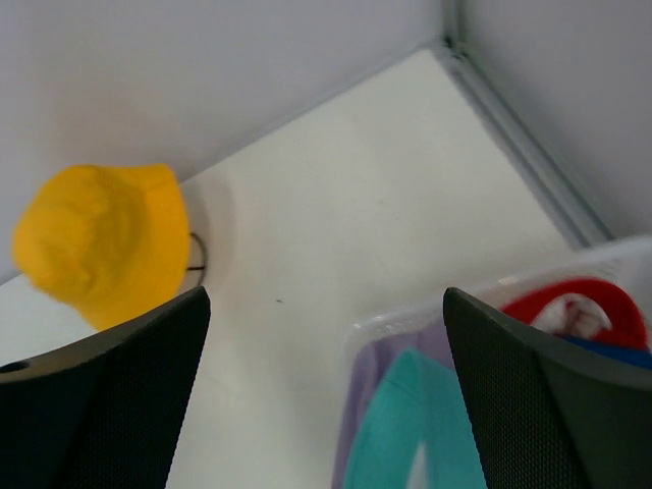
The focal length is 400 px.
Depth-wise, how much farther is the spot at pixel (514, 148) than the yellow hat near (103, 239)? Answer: 9cm
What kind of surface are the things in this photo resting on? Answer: A plain white, flat surface
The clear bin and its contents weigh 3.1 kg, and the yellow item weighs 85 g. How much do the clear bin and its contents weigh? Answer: 3.1 kg
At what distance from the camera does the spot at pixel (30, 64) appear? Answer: 50cm
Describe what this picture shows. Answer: Between two dark gripper fingers, a yellow hat-like item sits on a white surface near a clear bin holding teal, purple, red and blue items.
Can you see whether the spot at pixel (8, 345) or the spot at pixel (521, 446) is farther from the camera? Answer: the spot at pixel (8, 345)
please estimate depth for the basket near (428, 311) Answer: 51cm
